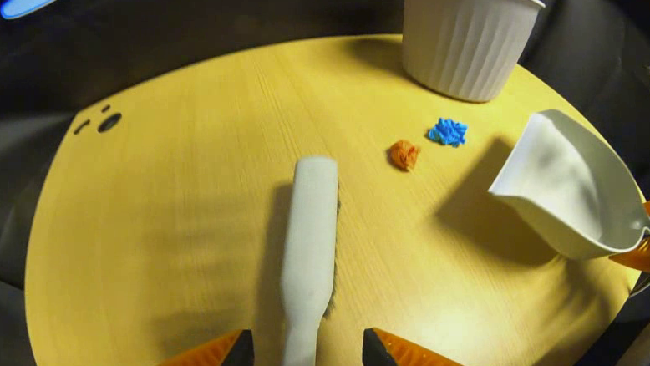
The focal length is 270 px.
Where in the image do you see the orange scrap, and how far from the camera (in mm)? Answer in JSON.
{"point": [404, 155], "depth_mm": 268}
Find a blue scrap. Give the pixel, then the depth in mm. Answer in JSON.
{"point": [448, 132], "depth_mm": 293}
What's the distance between pixel <94, 299> and pixel <508, 116>, in mm? Answer in JSON.
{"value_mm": 616}
How far is pixel <238, 284> from where the picture was taken, in mm? Answer in JSON.
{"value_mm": 199}
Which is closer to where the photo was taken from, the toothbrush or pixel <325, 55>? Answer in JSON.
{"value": null}
